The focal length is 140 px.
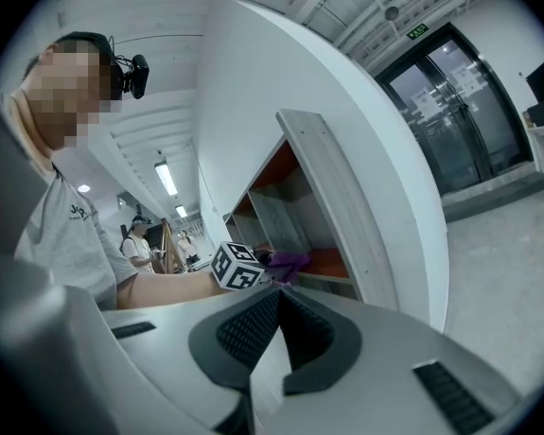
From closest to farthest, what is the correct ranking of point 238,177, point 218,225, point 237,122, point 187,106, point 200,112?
point 237,122 < point 238,177 < point 200,112 < point 187,106 < point 218,225

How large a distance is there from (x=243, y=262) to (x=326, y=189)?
0.621 feet

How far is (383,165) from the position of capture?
216 mm

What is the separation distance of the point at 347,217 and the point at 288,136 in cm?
17.1

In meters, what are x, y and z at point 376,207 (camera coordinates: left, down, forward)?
(-0.221, -0.019, 0.258)

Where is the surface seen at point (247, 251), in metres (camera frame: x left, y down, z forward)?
(0.052, 0.071, 0.299)

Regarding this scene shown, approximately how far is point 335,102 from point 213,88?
985mm

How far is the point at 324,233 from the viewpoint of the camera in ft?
1.340

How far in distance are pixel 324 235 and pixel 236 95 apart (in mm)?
722

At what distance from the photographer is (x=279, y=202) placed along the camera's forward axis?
46.9 cm

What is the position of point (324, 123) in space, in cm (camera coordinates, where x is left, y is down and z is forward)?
(-11.2, -20.8, 26.5)

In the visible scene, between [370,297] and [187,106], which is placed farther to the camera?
[187,106]

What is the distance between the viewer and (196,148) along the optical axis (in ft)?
5.906

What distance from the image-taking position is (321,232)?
42.1 centimetres

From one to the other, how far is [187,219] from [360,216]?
5.250 metres

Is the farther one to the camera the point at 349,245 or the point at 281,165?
the point at 281,165

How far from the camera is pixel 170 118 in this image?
1.388 m

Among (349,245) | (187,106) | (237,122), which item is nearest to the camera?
(349,245)

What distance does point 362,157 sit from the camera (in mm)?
244

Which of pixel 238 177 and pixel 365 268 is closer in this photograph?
pixel 365 268

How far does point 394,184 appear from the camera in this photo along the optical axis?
0.694ft

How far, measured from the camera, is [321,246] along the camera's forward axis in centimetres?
44.0

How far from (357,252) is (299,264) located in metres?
0.178
